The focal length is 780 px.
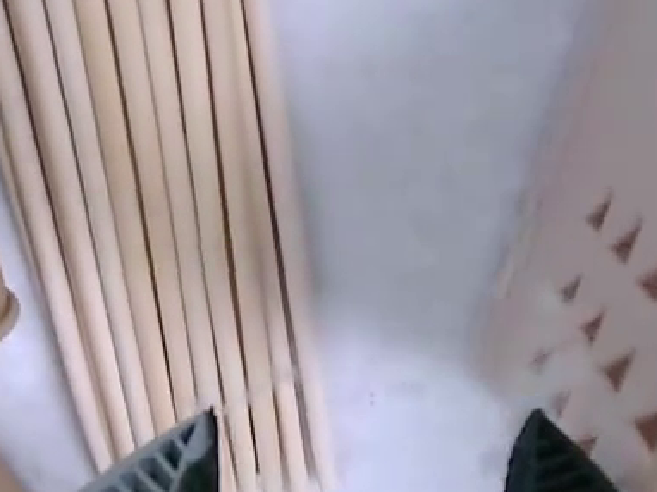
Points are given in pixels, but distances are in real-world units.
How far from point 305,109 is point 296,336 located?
53mm

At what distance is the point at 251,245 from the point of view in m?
0.166

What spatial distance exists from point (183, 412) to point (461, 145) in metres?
0.087

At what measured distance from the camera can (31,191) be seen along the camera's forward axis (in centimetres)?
15.5

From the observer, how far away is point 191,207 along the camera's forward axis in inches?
6.32

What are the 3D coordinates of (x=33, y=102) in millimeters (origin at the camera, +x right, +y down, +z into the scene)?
(-57, -28, 148)

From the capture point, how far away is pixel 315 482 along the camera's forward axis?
0.201 m

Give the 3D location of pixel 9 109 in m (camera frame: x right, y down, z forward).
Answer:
(-0.061, -0.026, 0.148)

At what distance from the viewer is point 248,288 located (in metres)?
0.170

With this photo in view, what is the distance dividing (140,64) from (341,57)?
38 mm

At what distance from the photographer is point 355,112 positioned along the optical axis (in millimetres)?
157

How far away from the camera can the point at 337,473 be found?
0.658 feet

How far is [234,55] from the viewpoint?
0.490 ft

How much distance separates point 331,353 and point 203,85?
0.070 metres

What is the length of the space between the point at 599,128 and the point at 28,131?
106 mm

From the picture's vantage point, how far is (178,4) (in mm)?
144

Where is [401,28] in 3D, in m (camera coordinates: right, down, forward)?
(0.013, -0.040, 0.151)

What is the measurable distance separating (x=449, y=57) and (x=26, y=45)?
0.079 meters
